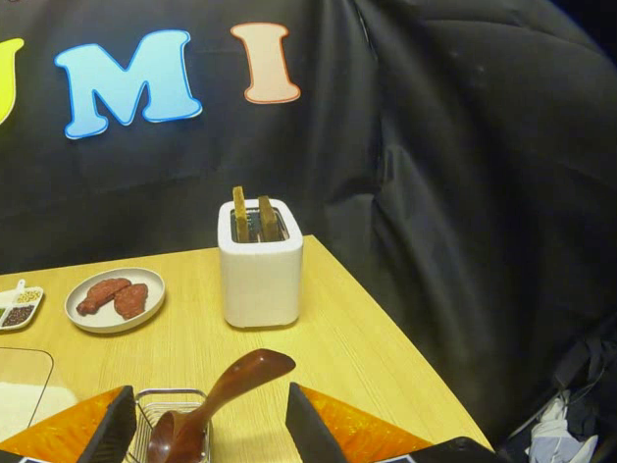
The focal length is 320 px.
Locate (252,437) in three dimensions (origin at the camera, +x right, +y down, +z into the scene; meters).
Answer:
(-0.044, 0.267, 0.289)

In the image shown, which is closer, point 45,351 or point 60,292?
point 45,351

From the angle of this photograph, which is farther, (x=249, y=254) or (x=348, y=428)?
(x=249, y=254)

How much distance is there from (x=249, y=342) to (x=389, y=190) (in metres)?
0.669

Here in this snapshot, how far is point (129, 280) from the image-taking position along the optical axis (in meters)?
0.569

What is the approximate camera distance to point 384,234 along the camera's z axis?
932mm

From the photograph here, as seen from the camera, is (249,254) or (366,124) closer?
(249,254)

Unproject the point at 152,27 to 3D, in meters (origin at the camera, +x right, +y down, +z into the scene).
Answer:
(-0.345, -0.649, 0.609)

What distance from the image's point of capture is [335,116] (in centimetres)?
91.4

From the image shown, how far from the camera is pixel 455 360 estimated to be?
759 mm

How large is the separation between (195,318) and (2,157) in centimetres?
70.4

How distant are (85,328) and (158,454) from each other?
1.087 feet

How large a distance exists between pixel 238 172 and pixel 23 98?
657 mm

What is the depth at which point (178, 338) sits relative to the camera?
441 millimetres

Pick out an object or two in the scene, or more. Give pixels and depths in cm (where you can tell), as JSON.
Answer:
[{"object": "white toaster", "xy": [261, 270], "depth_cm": 43.9}, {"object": "wooden table", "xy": [365, 362], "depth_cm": 42.5}, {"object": "brown wooden spoon", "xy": [218, 397], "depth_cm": 19.9}, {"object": "wire chopstick holder", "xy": [159, 461]}]

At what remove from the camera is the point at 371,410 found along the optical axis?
1.118ft

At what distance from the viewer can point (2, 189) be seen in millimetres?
529

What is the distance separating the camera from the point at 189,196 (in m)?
0.821
